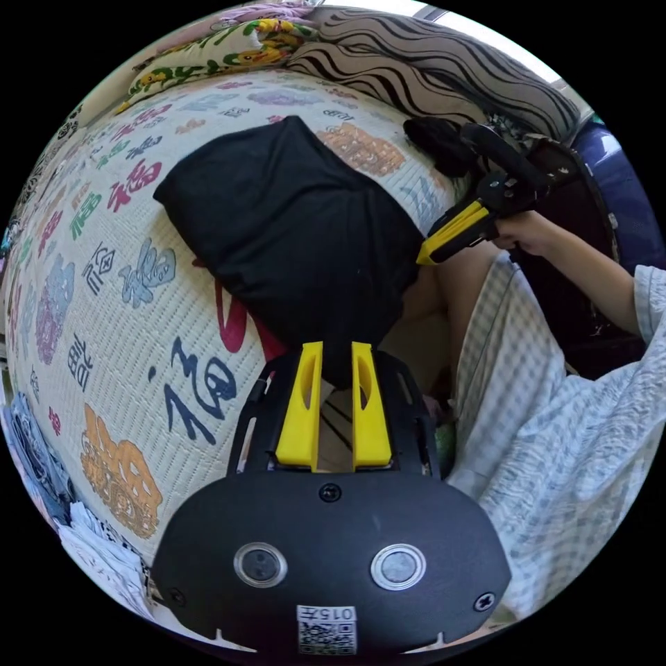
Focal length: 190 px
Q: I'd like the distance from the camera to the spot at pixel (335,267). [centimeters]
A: about 22.8 cm
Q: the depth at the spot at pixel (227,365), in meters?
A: about 0.193 m
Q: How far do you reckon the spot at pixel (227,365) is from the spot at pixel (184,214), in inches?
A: about 7.7 in
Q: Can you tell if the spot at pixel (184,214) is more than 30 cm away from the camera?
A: nope
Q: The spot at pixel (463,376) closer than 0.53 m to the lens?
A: yep
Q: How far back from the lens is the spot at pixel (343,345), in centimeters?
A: about 23.9 cm
